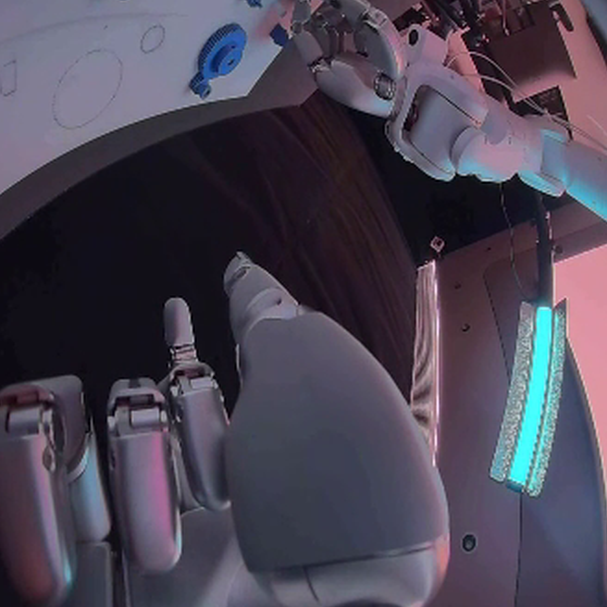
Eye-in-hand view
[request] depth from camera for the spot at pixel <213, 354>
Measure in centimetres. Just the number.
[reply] 57
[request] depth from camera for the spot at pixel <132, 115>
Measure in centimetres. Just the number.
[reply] 20
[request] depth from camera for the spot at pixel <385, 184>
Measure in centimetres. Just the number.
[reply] 299
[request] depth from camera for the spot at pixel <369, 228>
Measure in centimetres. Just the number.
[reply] 187
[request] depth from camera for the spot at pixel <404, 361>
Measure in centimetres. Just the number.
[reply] 185
